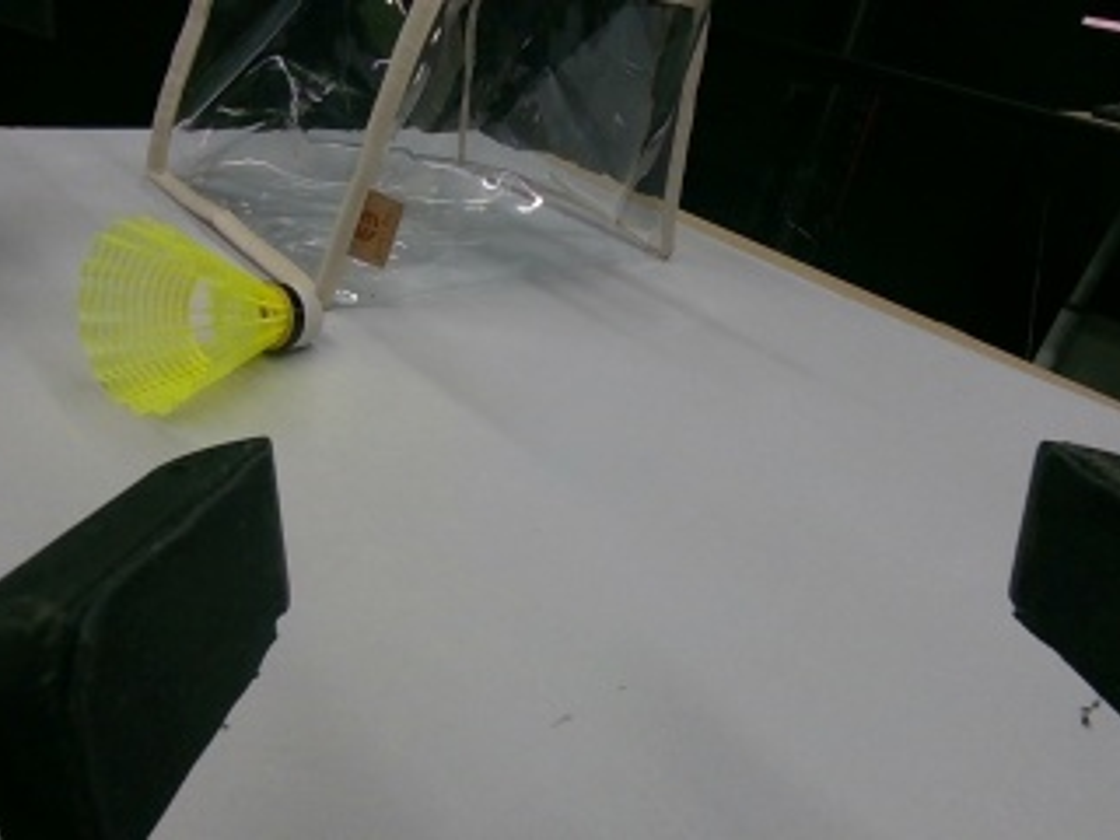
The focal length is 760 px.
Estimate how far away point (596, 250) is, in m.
0.49
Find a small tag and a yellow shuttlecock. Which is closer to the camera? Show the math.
Small tag: at (379, 218), depth ≈ 34.4 cm
Yellow shuttlecock: at (183, 316), depth ≈ 26.9 cm
Comparison: 26.9 < 34.4
Closer to the camera: yellow shuttlecock
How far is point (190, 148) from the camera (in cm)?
45.6
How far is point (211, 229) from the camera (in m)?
0.40
